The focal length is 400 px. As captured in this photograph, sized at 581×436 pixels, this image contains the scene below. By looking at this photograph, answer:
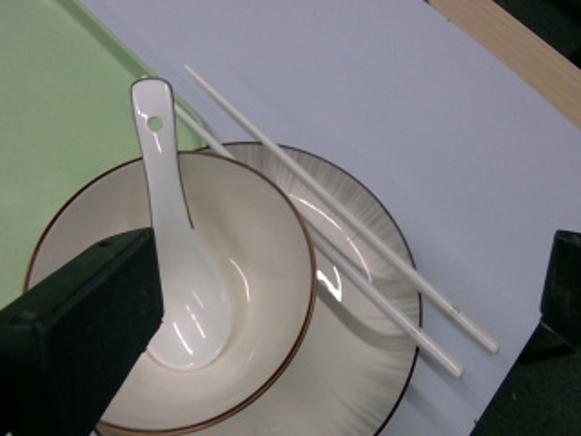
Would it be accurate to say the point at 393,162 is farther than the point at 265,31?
No

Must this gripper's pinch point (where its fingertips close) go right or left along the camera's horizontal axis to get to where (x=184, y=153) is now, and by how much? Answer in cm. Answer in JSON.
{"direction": "left", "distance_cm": 6.5}

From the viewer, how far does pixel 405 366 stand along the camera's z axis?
8.12 inches

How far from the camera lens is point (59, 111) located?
264mm

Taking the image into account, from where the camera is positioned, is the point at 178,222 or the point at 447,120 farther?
the point at 447,120

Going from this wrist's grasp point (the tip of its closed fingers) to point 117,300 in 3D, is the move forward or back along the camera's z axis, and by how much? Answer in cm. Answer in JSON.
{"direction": "back", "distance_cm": 3.7}

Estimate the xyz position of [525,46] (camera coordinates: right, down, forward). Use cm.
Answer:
(23.9, -17.5, 38.3)

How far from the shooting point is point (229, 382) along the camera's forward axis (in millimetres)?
191

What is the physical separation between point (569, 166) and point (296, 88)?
0.230 m

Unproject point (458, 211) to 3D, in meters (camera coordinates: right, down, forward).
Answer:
(0.121, -0.005, 0.276)

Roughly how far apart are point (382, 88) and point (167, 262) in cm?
21.5

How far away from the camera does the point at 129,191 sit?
0.609ft

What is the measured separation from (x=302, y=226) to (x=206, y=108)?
148 millimetres

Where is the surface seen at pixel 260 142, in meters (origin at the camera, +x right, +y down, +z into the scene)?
(-0.018, -0.045, 0.239)

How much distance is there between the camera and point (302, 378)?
0.216 metres

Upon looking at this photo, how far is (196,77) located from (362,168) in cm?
12.9

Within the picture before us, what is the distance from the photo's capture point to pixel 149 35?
0.985ft

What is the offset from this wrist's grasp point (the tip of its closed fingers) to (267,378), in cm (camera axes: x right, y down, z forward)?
(-2.5, 5.5, 4.0)

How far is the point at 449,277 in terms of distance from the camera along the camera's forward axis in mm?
256

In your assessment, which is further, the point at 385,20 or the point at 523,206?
the point at 385,20

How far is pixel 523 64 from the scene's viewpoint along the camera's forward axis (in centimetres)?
36.9

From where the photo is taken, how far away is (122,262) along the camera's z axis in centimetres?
7.6

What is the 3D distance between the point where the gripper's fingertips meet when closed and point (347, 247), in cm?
13.3

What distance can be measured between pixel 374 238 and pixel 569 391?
61.8 cm

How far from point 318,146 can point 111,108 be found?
0.462ft

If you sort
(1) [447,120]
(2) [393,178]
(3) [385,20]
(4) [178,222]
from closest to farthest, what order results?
(4) [178,222] → (2) [393,178] → (1) [447,120] → (3) [385,20]

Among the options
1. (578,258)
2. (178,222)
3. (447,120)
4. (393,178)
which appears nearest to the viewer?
(578,258)
